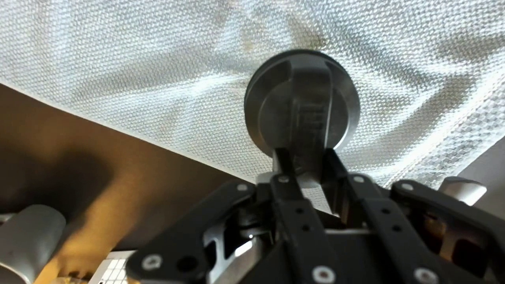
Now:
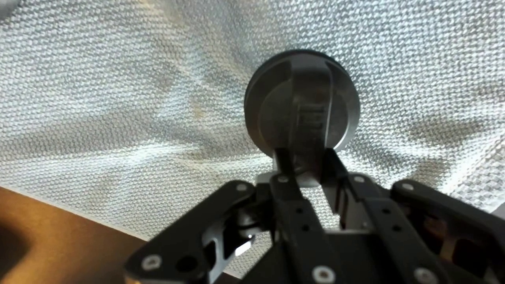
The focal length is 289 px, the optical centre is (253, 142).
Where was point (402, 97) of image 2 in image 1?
[431, 16]
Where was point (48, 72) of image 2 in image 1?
[126, 17]
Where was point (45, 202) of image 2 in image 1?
[125, 132]
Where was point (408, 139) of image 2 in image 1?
[435, 57]
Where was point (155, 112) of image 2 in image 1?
[212, 47]
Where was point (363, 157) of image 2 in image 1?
[394, 76]
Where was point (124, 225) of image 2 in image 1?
[188, 150]
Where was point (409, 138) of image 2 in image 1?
[437, 56]
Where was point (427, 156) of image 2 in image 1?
[454, 73]
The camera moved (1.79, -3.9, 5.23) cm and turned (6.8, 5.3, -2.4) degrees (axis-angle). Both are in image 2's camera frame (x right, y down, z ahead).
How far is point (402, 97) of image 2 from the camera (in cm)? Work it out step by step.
Same point in image 1: (431, 16)
Lens distortion: small
Without the rotation = (431, 16) rotated by (-6.8, -5.3, 2.4) degrees = (394, 66)
Shift in y = 66 - 97 = -31 px
Pixels from centre = 66 - 142 = -76 px
Depth = (focal length · move down - pixels from centre · move ahead) / shift = (289 · (-3.9) - (-76) · 5.23) / (-31) = (-1127.1 - (-397.48)) / (-31) = -729.62 / (-31) = 23.5 cm
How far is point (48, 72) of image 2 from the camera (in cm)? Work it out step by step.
Same point in image 1: (126, 17)
Lens distortion: small
Without the rotation = (126, 17) rotated by (-6.8, -5.3, 2.4) degrees = (104, 46)
Shift in x = 104 - 48 = 56 px
Pixels from centre = 104 - 253 = -149 px
Depth = (focal length · move right - pixels from centre · move ahead) / shift = (289 · 1.79 - (-149) · 5.23) / 56 = (517.31 - (-779.27)) / 56 = 1296.58 / 56 = 23.2 cm
